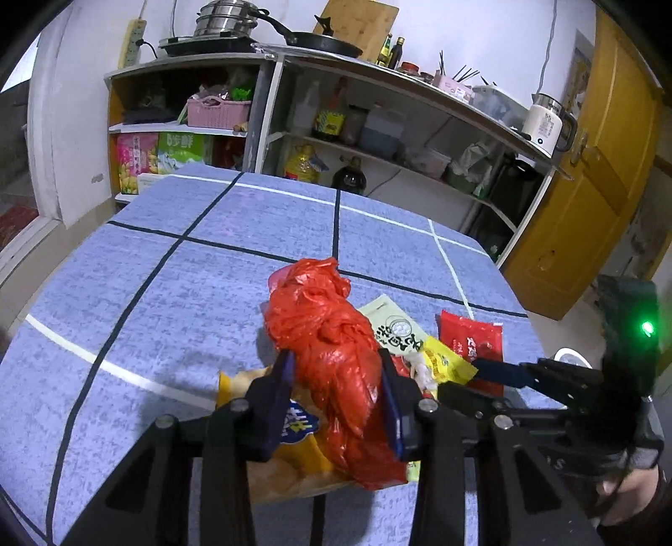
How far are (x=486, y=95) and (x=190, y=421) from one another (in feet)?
4.02

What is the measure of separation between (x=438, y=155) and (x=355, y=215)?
2.740ft

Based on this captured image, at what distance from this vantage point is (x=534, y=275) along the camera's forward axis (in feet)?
3.31

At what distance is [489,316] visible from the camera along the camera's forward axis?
0.28m

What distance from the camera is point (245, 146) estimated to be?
690mm

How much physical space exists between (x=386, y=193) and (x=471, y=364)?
46.37 inches

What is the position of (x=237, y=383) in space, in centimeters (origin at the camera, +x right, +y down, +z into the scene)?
(-5.4, 5.4, 13.1)

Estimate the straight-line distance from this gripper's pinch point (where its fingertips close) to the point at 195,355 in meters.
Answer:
0.09

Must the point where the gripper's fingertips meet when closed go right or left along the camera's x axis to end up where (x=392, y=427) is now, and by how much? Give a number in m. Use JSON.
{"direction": "right", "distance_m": 0.020}

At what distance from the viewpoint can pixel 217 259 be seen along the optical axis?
0.22 m

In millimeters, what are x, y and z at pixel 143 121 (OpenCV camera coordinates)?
(-750, -663, 650)

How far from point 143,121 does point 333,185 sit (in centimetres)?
90.0

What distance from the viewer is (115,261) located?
0.18 metres

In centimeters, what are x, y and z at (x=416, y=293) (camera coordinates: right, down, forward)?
(9.1, 0.6, 27.0)

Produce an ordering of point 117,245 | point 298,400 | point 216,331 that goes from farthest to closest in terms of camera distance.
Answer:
point 117,245 > point 216,331 > point 298,400

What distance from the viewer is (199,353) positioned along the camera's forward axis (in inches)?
6.04

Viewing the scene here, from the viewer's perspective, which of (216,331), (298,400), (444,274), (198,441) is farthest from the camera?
(444,274)

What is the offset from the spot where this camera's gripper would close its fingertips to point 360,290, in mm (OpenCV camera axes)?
(27, -32, 116)

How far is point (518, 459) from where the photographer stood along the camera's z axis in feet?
0.16

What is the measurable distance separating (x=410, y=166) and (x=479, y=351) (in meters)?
0.96

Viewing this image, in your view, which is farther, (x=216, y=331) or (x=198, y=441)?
(x=216, y=331)

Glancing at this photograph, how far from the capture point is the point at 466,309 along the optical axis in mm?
276

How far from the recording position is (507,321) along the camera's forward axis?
0.930 feet

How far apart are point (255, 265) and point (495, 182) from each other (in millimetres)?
1292

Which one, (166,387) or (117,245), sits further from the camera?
(117,245)

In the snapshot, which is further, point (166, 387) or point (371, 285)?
point (371, 285)

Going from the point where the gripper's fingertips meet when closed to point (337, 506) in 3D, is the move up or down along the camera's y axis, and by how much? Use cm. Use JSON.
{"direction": "down", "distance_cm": 8.8}
